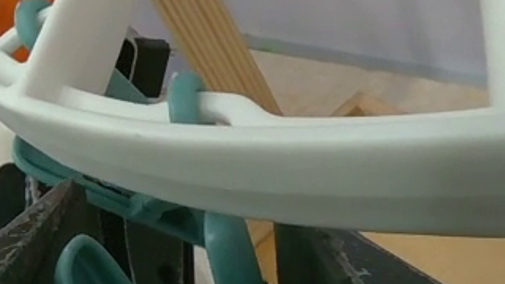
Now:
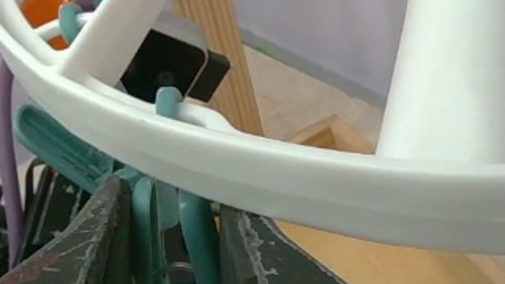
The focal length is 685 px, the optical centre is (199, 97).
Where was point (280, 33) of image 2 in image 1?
[280, 28]
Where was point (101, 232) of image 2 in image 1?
on the gripper
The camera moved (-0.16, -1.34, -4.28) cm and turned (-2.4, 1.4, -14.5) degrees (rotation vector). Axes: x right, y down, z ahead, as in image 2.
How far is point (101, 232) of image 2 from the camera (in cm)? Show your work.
Match in image 1: it moves with the camera, so can't triangulate
Depth ~ 10.8 cm
